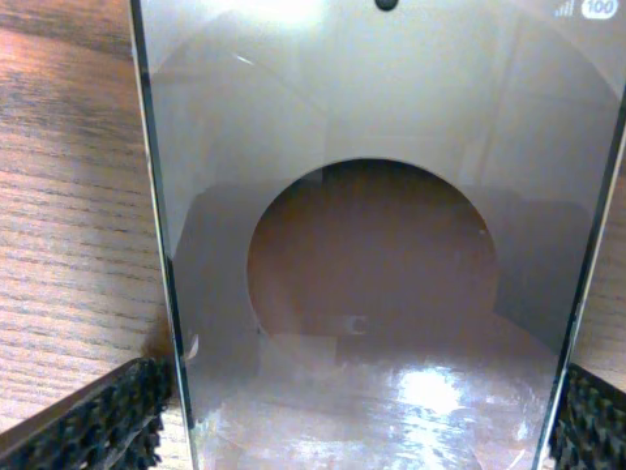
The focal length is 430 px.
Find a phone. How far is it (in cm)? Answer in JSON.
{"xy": [386, 135], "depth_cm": 6.9}
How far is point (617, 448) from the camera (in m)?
0.07
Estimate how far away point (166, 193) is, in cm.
7.3
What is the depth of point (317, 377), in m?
0.09
